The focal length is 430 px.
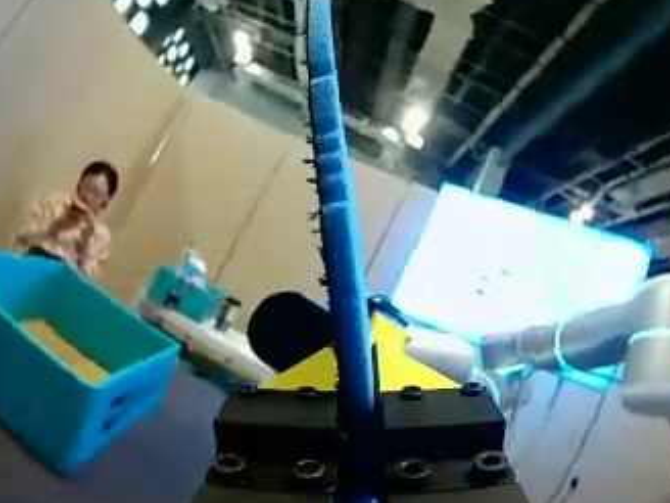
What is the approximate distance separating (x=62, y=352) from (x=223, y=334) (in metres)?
1.30

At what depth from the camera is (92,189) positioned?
179.6cm

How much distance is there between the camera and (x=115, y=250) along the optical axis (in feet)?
8.64

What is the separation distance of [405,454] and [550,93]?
505.5cm

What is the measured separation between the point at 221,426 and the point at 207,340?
1856 millimetres

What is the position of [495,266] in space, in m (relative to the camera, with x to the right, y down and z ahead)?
(0.682, 0.080, 1.769)

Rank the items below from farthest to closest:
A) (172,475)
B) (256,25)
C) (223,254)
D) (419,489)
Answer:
(256,25) → (223,254) → (172,475) → (419,489)

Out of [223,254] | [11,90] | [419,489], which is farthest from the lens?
[223,254]

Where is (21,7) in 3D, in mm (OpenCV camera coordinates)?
(-1431, -978, 1304)

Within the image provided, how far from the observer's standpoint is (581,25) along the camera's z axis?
317.0 centimetres

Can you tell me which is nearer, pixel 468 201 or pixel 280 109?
pixel 468 201

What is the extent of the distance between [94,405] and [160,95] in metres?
2.73

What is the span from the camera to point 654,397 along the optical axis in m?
0.40

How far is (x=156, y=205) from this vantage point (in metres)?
2.67

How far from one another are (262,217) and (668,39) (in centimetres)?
378.5

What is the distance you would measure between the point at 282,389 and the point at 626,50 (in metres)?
4.46

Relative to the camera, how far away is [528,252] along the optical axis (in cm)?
170.8

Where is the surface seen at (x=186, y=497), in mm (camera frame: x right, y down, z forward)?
(-210, 354, 513)

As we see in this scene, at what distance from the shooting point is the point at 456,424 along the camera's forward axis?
0.248 feet

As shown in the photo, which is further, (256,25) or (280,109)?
(280,109)

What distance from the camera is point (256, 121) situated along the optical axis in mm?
2710

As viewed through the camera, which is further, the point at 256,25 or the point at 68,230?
the point at 256,25

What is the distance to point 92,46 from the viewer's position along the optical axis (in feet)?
6.24
